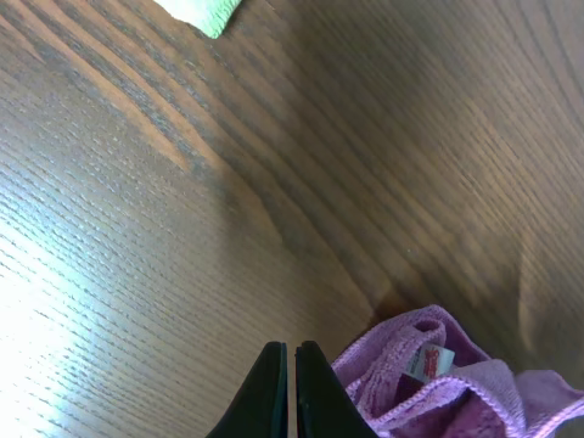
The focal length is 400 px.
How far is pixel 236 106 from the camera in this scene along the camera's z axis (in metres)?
0.195

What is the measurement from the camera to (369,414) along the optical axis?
19.1 centimetres

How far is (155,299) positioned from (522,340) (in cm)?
25.2

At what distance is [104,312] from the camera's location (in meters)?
0.184

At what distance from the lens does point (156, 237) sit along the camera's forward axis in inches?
7.44

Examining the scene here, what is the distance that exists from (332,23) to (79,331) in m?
0.198

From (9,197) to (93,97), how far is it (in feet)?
0.184

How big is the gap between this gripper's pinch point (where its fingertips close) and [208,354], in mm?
122

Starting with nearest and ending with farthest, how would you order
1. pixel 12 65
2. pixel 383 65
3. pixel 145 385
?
1. pixel 12 65
2. pixel 145 385
3. pixel 383 65

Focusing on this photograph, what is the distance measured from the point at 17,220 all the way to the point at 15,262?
0.018m

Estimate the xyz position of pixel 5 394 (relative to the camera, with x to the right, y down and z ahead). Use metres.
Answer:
(-0.129, 0.079, 0.174)

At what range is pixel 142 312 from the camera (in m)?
0.191

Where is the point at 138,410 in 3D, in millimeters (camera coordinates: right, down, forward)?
(-77, 96, 195)

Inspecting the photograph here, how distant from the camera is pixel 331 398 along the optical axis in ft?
0.212

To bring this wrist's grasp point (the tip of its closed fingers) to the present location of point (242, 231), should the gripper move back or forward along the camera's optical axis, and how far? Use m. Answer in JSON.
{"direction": "forward", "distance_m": 0.108}

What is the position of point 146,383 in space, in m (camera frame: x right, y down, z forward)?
(-0.073, 0.082, 0.195)

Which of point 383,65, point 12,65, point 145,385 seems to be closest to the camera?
point 12,65

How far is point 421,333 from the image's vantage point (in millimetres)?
209

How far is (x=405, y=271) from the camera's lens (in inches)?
9.48

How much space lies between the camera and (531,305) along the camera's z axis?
0.281m

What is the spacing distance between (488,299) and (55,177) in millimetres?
265

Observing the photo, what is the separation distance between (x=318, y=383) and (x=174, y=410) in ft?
0.533

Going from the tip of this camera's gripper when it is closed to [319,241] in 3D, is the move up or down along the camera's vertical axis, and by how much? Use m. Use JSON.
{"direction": "up", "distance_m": 0.022}

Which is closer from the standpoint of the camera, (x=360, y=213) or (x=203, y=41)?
(x=203, y=41)

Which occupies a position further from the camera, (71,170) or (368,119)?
(368,119)

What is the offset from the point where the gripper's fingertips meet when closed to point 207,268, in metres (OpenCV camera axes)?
(-0.040, -0.009, 0.104)
